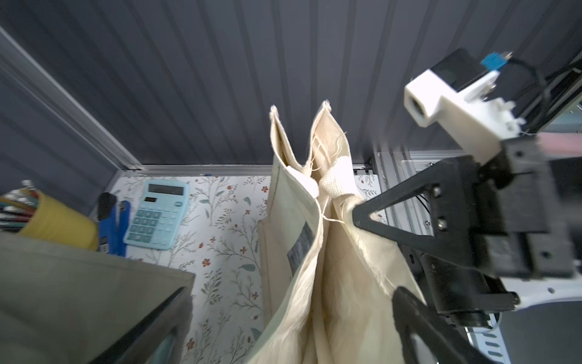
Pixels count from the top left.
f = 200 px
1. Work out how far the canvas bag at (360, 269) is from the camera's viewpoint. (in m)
0.186 m.
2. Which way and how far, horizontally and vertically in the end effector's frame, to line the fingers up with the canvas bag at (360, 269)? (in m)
0.064 m right / 0.063 m down.
